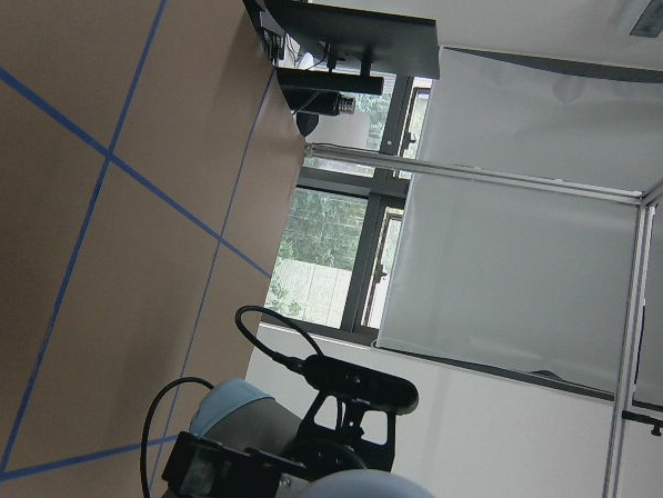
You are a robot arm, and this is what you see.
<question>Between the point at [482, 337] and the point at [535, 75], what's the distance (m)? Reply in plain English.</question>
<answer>Around 1.47 m.</answer>
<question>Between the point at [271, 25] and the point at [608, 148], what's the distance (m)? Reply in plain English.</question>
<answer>Around 2.21 m.</answer>
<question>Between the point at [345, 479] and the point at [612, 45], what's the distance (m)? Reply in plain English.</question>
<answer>Around 3.00 m.</answer>
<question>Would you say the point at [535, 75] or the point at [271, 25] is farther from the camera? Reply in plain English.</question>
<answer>The point at [535, 75].</answer>
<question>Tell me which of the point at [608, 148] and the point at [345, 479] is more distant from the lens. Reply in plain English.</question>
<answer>The point at [608, 148] is the more distant one.</answer>
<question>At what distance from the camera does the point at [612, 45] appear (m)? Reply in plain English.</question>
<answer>Close to 2.61 m.</answer>
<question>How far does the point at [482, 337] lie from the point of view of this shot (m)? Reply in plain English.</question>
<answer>I'd say 2.52 m.</answer>
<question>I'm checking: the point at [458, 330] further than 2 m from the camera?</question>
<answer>yes</answer>
